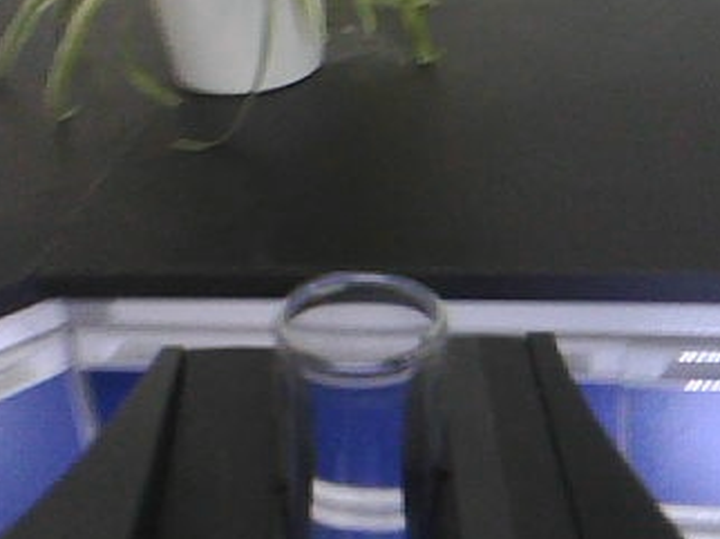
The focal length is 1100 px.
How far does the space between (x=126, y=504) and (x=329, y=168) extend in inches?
29.96

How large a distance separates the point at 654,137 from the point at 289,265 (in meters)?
0.311

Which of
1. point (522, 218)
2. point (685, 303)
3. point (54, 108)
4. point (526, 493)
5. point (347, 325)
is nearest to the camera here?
point (526, 493)

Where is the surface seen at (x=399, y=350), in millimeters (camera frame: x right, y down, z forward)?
(4, 8, 111)

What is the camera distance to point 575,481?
9.2cm

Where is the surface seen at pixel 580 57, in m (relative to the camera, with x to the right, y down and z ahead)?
(0.201, -0.193, 0.989)

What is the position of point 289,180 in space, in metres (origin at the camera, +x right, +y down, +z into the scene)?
(-0.053, -0.067, 0.829)

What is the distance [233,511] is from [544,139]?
0.787 metres

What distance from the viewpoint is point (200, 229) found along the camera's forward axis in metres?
0.777

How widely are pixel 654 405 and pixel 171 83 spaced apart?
1.704 ft

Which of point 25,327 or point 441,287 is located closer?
point 441,287

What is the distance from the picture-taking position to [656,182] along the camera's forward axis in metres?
0.781

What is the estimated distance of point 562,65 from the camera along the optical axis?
0.976 m

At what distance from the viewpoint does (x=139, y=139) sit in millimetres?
915

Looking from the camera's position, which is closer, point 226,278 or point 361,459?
point 361,459

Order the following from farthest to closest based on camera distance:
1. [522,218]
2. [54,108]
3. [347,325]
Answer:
[54,108], [522,218], [347,325]

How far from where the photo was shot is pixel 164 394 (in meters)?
0.106

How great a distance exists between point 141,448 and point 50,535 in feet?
0.045

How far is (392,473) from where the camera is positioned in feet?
0.359

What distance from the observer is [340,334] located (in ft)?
0.371

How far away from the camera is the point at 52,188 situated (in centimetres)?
85.1

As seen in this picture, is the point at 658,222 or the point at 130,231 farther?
the point at 130,231

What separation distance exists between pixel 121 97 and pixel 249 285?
0.344 m
